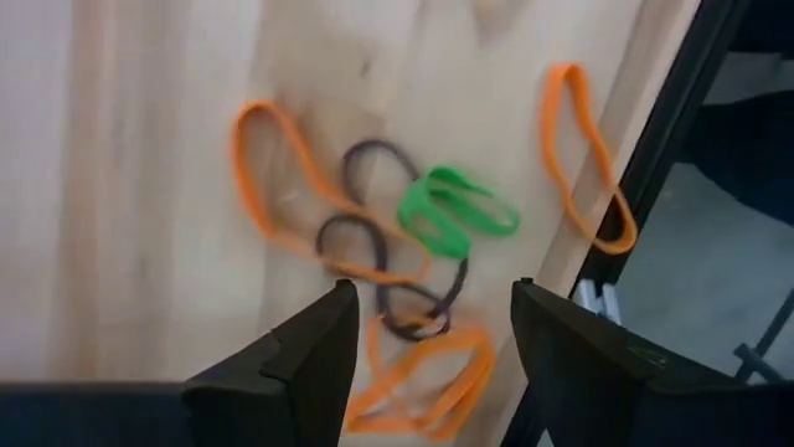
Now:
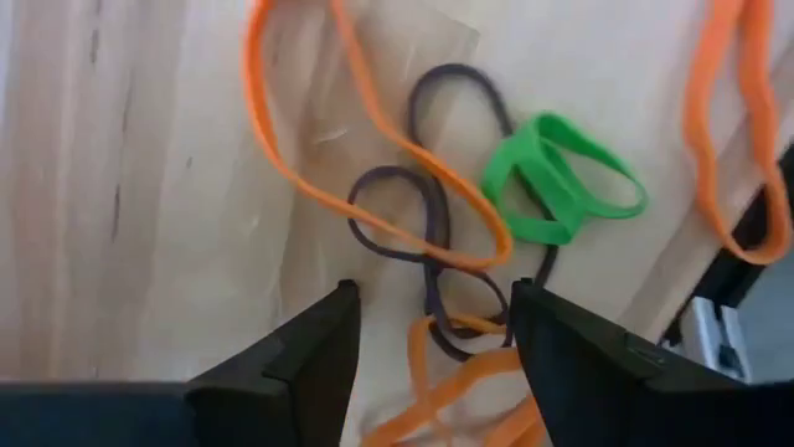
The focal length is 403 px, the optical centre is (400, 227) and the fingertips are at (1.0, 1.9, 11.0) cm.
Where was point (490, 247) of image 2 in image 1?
[417, 265]
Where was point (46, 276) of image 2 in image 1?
[92, 312]
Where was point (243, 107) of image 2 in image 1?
[227, 184]
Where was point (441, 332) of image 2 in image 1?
[391, 328]
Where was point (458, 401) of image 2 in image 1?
[408, 378]
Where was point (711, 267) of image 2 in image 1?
[586, 259]
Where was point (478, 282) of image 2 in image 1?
[410, 291]
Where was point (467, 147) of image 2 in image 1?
[387, 197]
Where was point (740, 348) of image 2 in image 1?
[615, 314]
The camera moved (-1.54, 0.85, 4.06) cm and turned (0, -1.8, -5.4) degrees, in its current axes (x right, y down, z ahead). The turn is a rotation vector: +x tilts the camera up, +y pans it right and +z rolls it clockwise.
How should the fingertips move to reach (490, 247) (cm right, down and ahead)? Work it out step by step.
Same point in image 1: (417, 265)
Lens distortion: small
Without the rotation = (417, 265) rotated by (0, 1.8, 5.4) degrees = (426, 267)
Parallax in x = 426 - 490 = -64 px
Pixels from centre = 426 - 400 = 26 px
Depth = (focal length × move right - pixels from centre × move ahead) / parallax = (403 × (-1.54) - 26 × 4.06) / (-64) = (-620.62 - 105.56) / (-64) = -726.18 / (-64) = 11.3 cm
Right of the camera = (x - centre x) × depth / focal length = (490 - 400) × 11.3 / 403 = 2.5 cm
Down from the camera = (y - centre y) × depth / focal length = (247 - 227) × 11.3 / 403 = 0.6 cm
From the fingertips = (right, down, depth) - fingertips = (2.5, 0.6, 11.3) - (1.0, 1.9, 11.0) = (1.5, -1.3, 0.3) cm
Would the fingertips close on that exact spot? maybe
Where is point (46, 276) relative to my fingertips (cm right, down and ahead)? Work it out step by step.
Same point in image 1: (92, 312)
Lens distortion: small
Without the rotation = (92, 312) rotated by (0, 1.8, 5.4) degrees = (105, 282)
Parallax in x = 105 - 46 = 59 px
Pixels from centre = 105 - 400 = -295 px
Depth = (focal length × move right - pixels from centre × move ahead) / parallax = (403 × (-1.54) - (-295) × 4.06) / 59 = (-620.62 - (-1197.7)) / 59 = 577.08 / 59 = 9.8 cm
Right of the camera = (x - centre x) × depth / focal length = (46 - 400) × 9.8 / 403 = -8.6 cm
Down from the camera = (y - centre y) × depth / focal length = (276 - 227) × 9.8 / 403 = 1.2 cm
From the fingertips = (right, down, depth) - fingertips = (-8.6, 1.2, 9.8) - (1.0, 1.9, 11.0) = (-9.6, -0.7, -1.2) cm
Would the fingertips close on that exact spot? no
